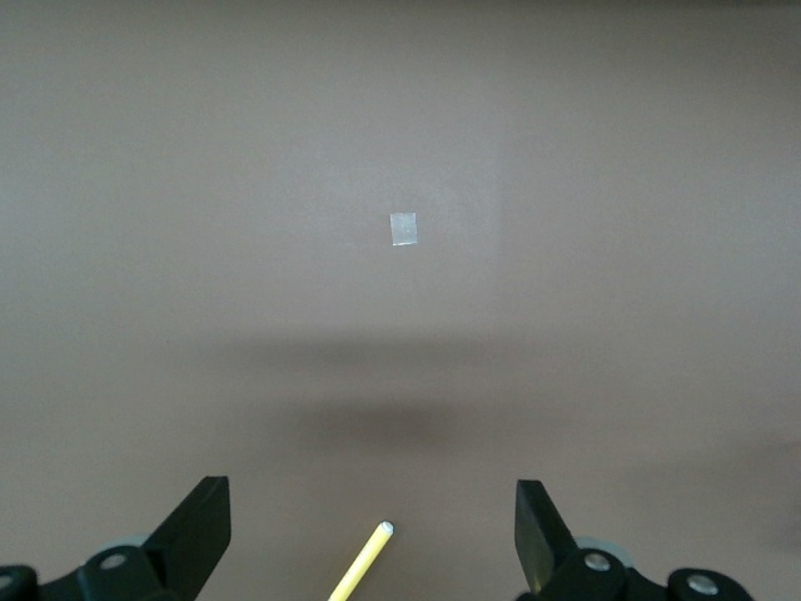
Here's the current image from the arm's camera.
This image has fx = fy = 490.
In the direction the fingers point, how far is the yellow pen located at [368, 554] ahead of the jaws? around 29.6 centimeters
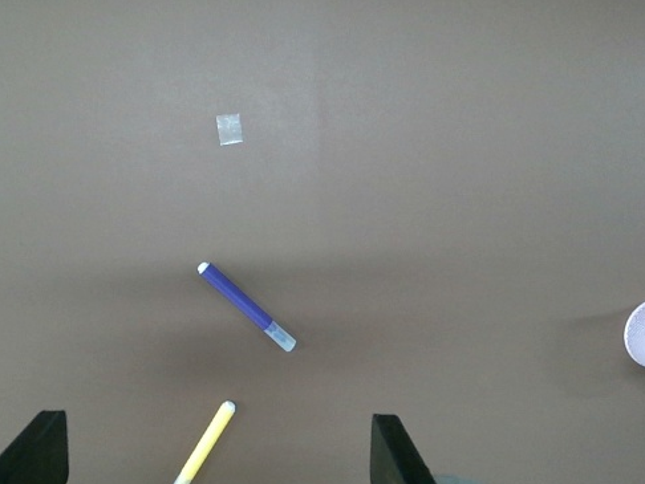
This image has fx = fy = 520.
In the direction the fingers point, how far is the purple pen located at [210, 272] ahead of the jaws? around 37.4 centimeters
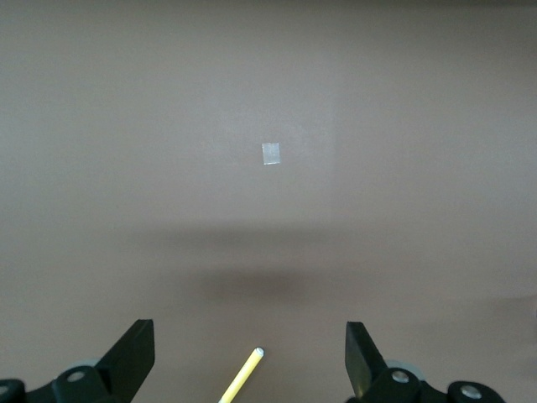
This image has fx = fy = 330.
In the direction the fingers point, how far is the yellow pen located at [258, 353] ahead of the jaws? around 30.5 centimeters
